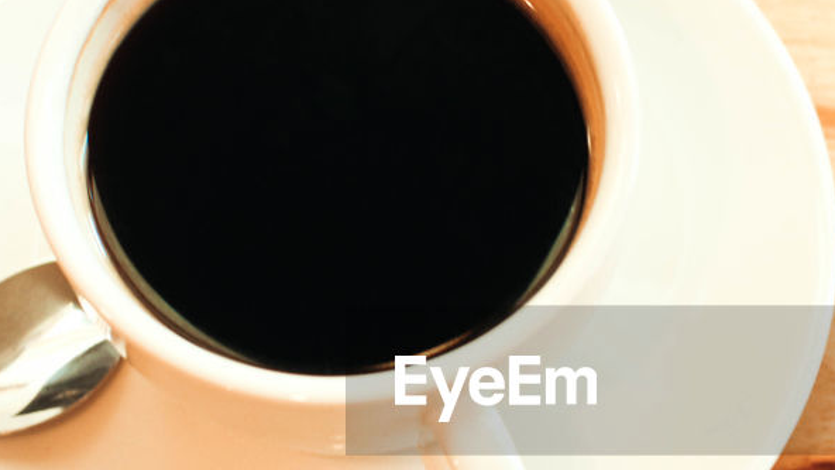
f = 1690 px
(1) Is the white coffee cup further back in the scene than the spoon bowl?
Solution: No
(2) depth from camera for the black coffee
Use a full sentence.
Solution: Relative to the camera, the black coffee sits at a depth of 0.261 metres.
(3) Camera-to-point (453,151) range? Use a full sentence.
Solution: Point (453,151) appears at a camera distance of 0.262 metres.
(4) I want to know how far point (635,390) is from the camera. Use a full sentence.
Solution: The z-distance from the camera to point (635,390) is 0.264 metres.
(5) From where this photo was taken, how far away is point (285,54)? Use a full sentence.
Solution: Seen from the camera, point (285,54) lies at a depth of 0.264 metres.
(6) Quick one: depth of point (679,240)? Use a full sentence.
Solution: The camera depth at point (679,240) is 0.271 metres.
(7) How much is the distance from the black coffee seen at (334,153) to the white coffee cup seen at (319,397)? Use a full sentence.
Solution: The distance of the black coffee seen at (334,153) from the white coffee cup seen at (319,397) is about 0.054 metres.
